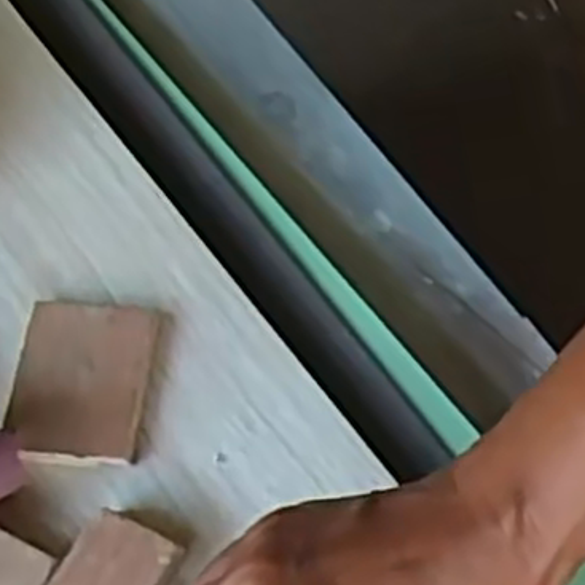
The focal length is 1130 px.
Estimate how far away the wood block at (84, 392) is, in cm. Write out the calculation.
Edge pixels: (84, 302), (84, 464)
Real span ≈ 6.5 cm
Span in pixels = 464 − 302 = 162 px
Depth = focal length × real span ÷ span in pixels = 1130 × 6.5 ÷ 162 = 45.3 cm
